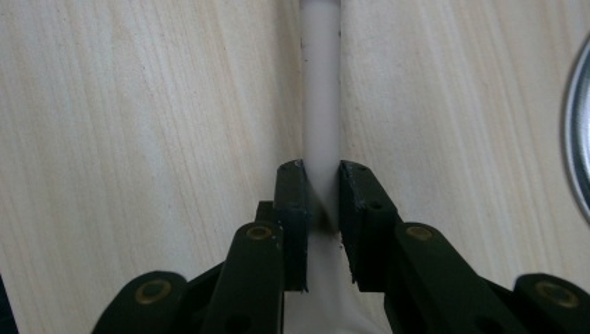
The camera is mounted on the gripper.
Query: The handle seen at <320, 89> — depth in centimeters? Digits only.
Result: 9.4
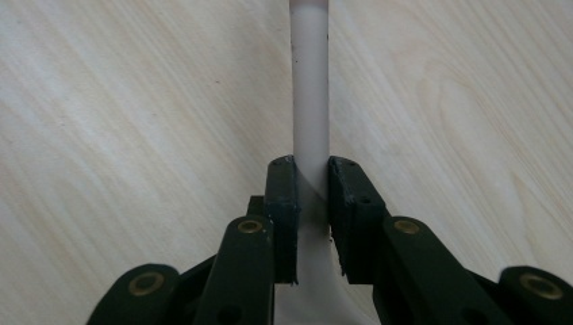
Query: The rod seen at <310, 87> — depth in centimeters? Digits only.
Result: 9.3
